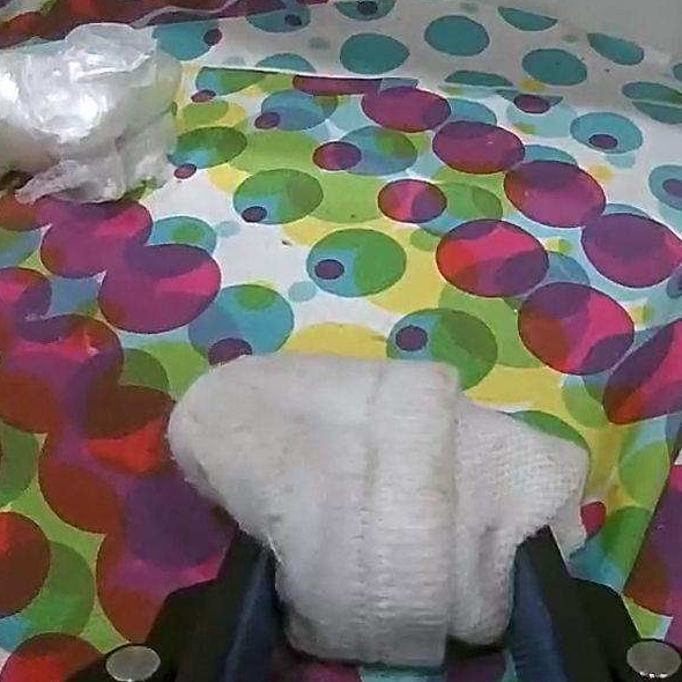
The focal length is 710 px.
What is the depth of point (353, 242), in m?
0.180
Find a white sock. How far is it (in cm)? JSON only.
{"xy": [383, 488], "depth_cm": 10.1}
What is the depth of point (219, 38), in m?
0.234
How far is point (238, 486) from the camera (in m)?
0.107
